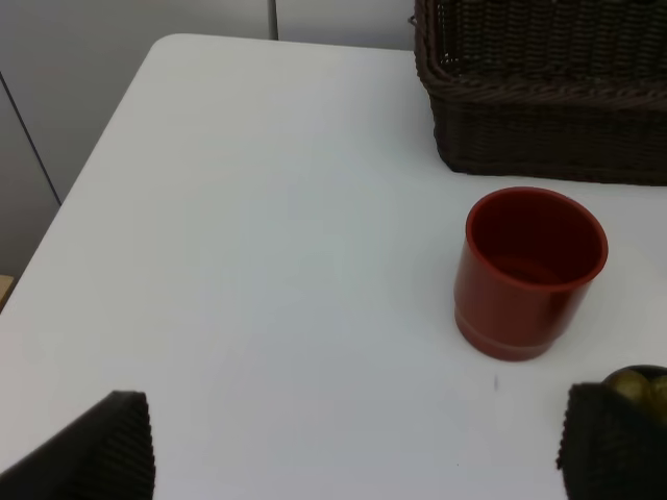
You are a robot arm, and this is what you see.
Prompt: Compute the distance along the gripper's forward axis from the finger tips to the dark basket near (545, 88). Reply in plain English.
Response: About 341 mm along the axis.

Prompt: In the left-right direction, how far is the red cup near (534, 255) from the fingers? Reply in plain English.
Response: Probably 129 mm to the right.

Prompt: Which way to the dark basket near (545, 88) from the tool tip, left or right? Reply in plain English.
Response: Right, as far as I can tell.

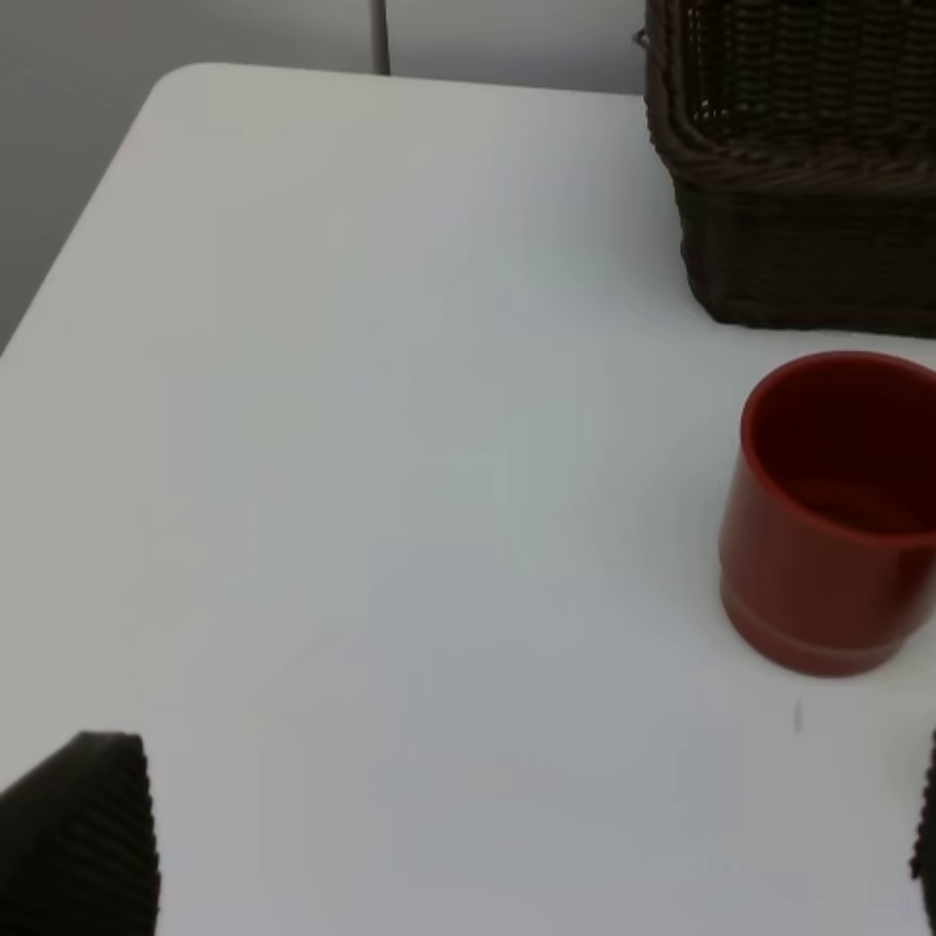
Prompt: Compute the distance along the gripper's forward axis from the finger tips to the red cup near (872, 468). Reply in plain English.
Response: About 288 mm along the axis.

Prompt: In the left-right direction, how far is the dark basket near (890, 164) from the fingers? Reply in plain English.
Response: Probably 139 mm to the right.

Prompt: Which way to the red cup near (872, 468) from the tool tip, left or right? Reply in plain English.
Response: Right, as far as I can tell.

